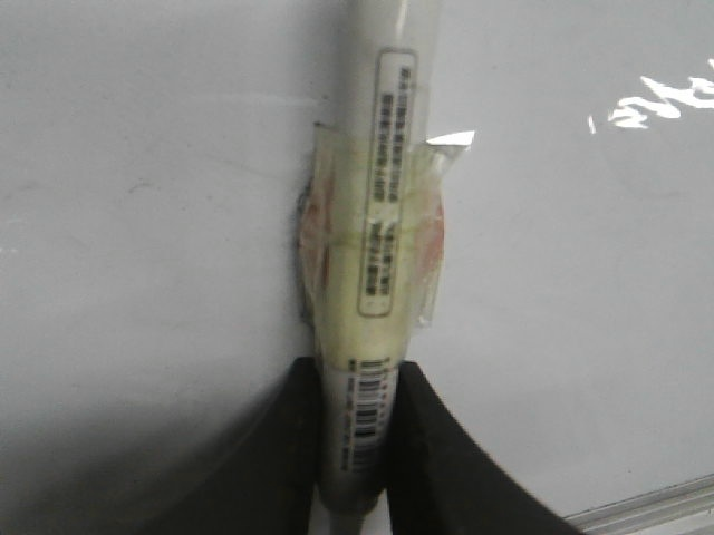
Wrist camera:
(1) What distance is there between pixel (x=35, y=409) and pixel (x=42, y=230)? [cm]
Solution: 3.5 centimeters
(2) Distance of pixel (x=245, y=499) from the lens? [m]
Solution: 0.067 meters
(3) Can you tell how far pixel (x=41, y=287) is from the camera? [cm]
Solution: 10.0 centimeters
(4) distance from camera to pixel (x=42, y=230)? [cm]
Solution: 9.8 centimeters
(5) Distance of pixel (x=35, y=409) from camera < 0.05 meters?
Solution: no
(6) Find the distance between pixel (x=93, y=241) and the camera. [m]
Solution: 0.099 meters
